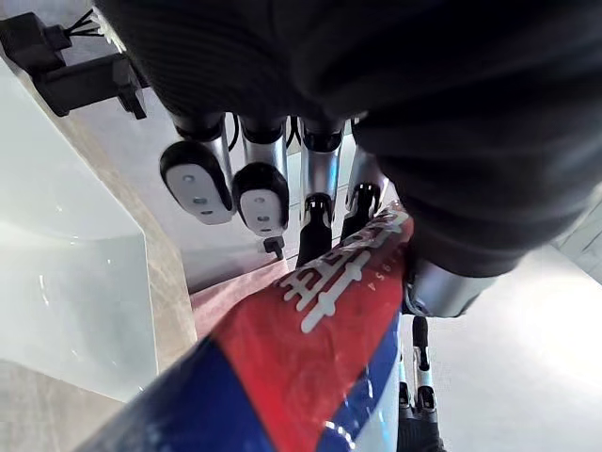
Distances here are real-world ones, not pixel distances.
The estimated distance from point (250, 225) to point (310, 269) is 6 cm.
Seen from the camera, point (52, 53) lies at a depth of 31 cm.
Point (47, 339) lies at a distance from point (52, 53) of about 32 cm.
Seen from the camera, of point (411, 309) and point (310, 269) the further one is point (411, 309).
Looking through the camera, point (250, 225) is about 13 cm away.
